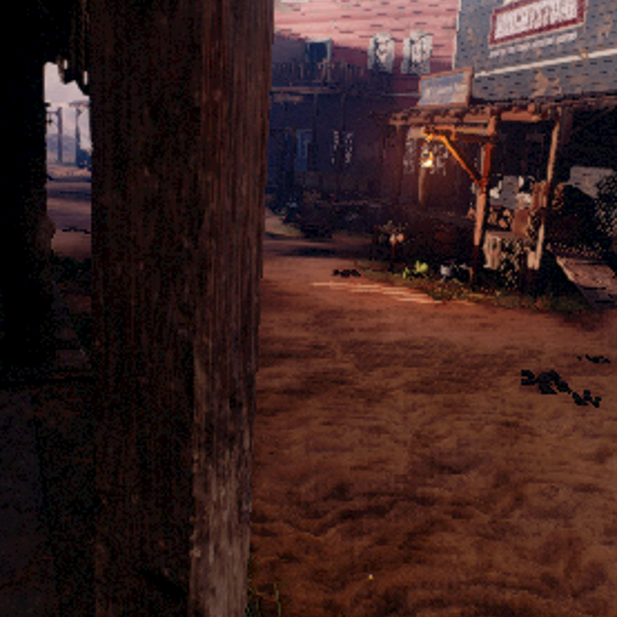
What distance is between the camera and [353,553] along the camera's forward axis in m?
4.57

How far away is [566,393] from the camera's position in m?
8.01

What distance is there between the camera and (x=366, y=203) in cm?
2288

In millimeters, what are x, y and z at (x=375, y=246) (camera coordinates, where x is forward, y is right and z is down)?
(16538, 1618, -1430)

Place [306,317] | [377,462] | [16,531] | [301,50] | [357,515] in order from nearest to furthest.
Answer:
1. [16,531]
2. [357,515]
3. [377,462]
4. [306,317]
5. [301,50]

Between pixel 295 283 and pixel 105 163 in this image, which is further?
pixel 295 283

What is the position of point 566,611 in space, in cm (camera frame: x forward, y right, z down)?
(397, 153, 179)

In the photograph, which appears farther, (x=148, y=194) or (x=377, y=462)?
(x=377, y=462)

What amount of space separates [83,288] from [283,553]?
328 inches

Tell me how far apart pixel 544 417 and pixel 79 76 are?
5.35m

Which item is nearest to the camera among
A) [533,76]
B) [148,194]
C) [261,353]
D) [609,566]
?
[148,194]

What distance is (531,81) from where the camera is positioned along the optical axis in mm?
17599

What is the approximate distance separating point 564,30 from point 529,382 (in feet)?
37.1

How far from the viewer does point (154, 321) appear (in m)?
0.88

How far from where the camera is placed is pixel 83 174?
39.1 m

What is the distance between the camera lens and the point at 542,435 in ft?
21.9

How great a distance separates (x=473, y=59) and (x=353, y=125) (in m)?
11.4

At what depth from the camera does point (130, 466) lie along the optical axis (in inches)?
36.6

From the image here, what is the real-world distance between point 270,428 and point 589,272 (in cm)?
887

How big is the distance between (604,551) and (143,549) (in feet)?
14.9

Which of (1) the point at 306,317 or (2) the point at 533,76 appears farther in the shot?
(2) the point at 533,76

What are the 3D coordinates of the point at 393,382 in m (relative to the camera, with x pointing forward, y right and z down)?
(8.07, 0.99, 0.85)

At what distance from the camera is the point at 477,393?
25.8ft
